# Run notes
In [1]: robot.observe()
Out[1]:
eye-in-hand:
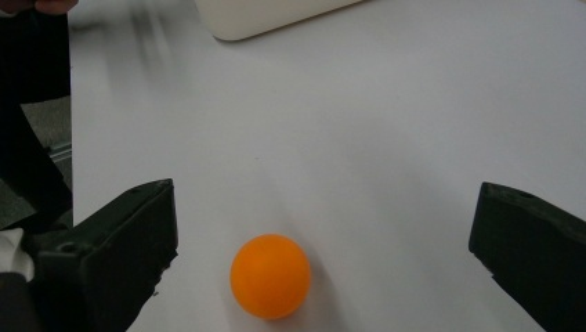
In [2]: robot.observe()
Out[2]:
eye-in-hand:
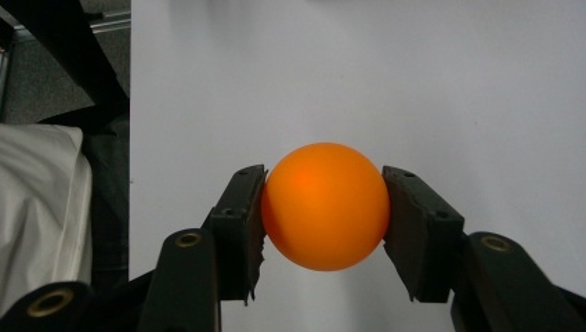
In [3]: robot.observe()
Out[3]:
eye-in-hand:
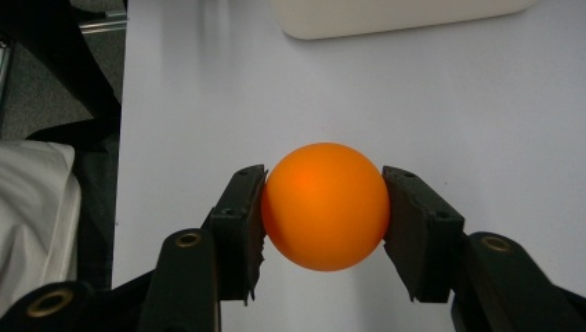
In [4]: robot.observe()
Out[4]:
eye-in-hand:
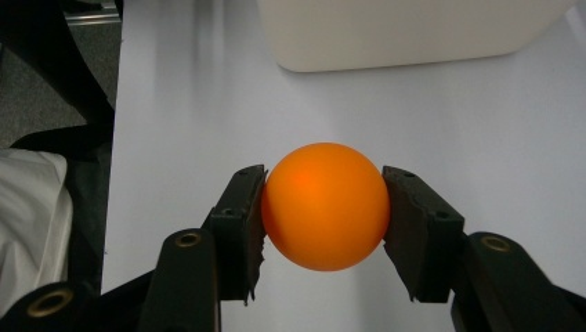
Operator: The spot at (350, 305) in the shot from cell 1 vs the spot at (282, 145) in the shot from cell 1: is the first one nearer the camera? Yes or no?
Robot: yes
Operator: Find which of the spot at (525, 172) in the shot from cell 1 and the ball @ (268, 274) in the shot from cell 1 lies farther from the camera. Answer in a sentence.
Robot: The spot at (525, 172) in the shot from cell 1 is further.
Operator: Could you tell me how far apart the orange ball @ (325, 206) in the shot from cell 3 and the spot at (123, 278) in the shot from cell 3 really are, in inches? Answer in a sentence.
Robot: My estimate is 8.1 inches.
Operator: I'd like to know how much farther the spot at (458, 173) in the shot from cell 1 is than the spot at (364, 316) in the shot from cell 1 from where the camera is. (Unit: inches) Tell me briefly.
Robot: Around 1.6 inches deeper.
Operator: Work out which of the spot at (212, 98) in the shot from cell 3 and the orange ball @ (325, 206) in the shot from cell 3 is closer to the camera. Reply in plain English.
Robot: Going with the orange ball @ (325, 206) in the shot from cell 3.
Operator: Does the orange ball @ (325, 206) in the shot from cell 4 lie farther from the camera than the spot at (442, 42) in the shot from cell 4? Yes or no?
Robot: no
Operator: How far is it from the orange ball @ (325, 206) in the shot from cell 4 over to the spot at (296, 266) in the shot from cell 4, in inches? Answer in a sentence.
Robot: My estimate is 6.8 inches.
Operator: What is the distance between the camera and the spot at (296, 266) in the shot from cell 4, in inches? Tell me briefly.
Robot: 9.1 inches from the camera.
